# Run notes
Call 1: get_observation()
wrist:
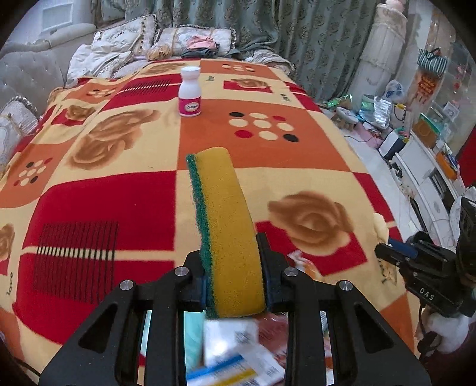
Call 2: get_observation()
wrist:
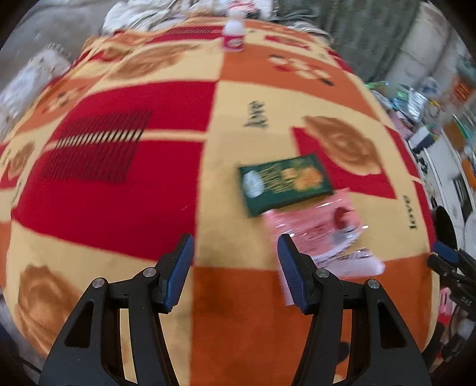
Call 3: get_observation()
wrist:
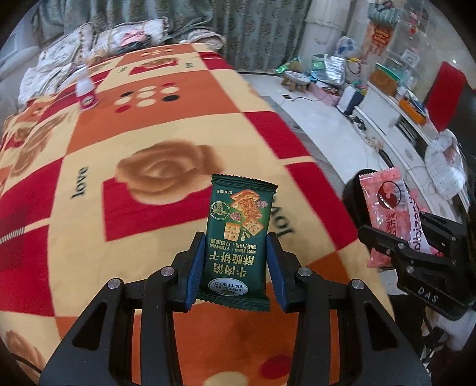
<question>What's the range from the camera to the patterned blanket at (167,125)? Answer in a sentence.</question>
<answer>The patterned blanket at (167,125) has a depth from the camera of 26.6 centimetres.</answer>
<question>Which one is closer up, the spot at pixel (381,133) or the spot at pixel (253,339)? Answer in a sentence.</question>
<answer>The nearer to the camera, of the spot at pixel (381,133) and the spot at pixel (253,339), is the spot at pixel (253,339).</answer>
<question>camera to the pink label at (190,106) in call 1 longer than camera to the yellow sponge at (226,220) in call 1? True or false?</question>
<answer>true</answer>
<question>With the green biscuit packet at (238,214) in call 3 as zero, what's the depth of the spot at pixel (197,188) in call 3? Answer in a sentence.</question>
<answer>Taking the green biscuit packet at (238,214) in call 3 as the reference, the spot at pixel (197,188) in call 3 is farther away by 9.0 centimetres.</answer>
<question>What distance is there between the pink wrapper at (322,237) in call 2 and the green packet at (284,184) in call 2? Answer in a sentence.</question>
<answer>The direct distance between the pink wrapper at (322,237) in call 2 and the green packet at (284,184) in call 2 works out to 5.7 centimetres.</answer>
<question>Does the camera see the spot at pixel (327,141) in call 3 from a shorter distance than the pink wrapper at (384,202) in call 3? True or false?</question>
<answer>false</answer>
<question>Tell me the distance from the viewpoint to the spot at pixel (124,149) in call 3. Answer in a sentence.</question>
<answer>Along the camera's viewing axis, the spot at pixel (124,149) in call 3 is 22.9 centimetres out.</answer>
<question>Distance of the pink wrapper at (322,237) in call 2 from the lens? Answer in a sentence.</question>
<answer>The distance from the camera to the pink wrapper at (322,237) in call 2 is 13.4 centimetres.</answer>
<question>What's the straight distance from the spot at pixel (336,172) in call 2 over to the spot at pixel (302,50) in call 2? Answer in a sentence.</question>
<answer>A string stretched from the spot at pixel (336,172) in call 2 to the spot at pixel (302,50) in call 2 would measure 47.7 centimetres.</answer>
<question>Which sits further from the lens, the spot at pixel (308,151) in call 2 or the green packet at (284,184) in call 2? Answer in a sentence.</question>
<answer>Of the green packet at (284,184) in call 2 and the spot at pixel (308,151) in call 2, the camera is farther from the spot at pixel (308,151) in call 2.</answer>
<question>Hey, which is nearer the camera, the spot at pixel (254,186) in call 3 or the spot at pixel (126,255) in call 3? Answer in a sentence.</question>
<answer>When the spot at pixel (254,186) in call 3 and the spot at pixel (126,255) in call 3 are compared by distance to the camera, the closer is the spot at pixel (254,186) in call 3.</answer>
